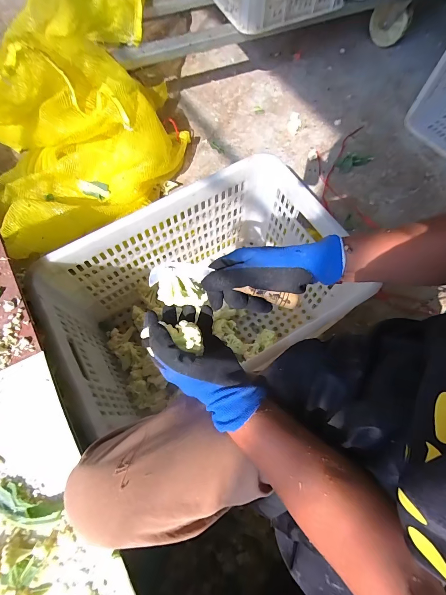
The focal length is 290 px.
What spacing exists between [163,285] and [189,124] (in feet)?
2.963

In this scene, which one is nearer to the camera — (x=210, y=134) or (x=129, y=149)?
(x=129, y=149)

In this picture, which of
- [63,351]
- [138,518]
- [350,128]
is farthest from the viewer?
[350,128]

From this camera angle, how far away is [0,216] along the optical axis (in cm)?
83.1

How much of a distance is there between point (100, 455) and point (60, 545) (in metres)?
0.121

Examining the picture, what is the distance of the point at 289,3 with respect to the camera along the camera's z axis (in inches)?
32.52

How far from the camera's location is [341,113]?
1070 millimetres

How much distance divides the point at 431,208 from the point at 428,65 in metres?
0.587

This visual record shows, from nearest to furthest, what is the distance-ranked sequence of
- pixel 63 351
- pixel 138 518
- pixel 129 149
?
pixel 138 518, pixel 63 351, pixel 129 149

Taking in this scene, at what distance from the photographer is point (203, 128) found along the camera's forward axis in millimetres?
1049

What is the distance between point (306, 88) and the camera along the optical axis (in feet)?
3.601

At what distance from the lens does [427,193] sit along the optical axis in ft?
3.083

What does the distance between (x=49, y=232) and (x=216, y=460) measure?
662 millimetres

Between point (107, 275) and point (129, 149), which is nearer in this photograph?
point (107, 275)

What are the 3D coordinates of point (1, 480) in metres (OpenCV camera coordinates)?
(-0.250, 0.207, 0.311)

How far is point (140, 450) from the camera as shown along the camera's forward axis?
0.272 m

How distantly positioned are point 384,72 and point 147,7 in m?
0.838

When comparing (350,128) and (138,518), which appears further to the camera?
(350,128)

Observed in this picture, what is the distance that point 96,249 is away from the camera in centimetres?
55.3

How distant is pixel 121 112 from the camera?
72.8cm

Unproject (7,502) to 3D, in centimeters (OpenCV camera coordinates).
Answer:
(-23.5, 22.3, 29.9)

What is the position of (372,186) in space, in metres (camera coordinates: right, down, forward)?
(0.468, -0.347, 0.945)

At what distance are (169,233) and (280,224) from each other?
261 mm
